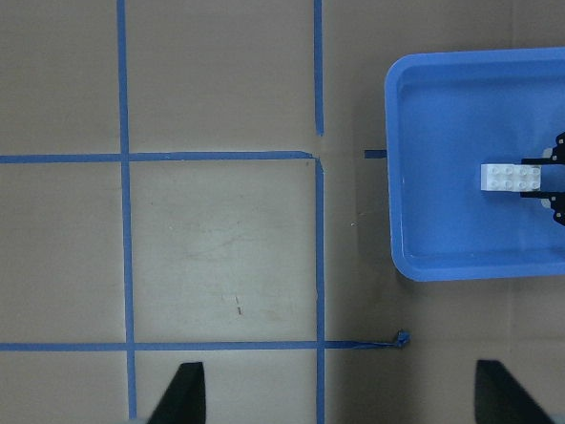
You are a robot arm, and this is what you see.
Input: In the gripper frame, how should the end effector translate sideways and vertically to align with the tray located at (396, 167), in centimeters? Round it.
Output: You'd move 9 centimeters right and 6 centimeters up.
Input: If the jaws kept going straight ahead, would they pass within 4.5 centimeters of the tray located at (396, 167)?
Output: nope
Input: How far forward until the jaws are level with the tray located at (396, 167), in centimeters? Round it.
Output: Looks like 37 centimeters.
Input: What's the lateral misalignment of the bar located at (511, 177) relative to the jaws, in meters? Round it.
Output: It comes to 0.23 meters right.
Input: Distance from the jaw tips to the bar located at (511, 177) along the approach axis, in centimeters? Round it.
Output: Around 38 centimeters to go.
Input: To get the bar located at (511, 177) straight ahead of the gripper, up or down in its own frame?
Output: Move up.
